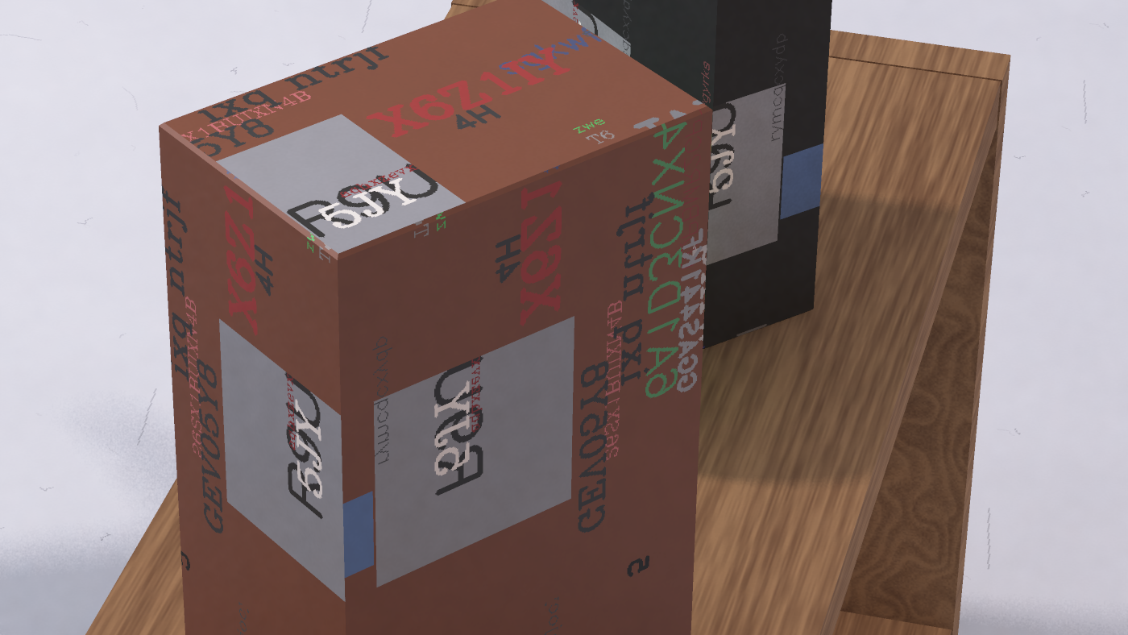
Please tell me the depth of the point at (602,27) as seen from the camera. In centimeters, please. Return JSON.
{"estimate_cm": 99.9}
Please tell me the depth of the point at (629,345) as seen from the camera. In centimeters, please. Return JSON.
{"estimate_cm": 79.4}
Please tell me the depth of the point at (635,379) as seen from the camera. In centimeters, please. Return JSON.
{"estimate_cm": 80.0}
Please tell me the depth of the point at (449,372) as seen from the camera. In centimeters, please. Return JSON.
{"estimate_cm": 76.3}
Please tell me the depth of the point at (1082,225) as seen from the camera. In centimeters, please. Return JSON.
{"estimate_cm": 147.0}
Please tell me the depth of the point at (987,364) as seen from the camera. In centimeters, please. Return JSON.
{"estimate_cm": 139.1}
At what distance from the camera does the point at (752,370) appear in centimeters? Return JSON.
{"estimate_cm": 99.8}
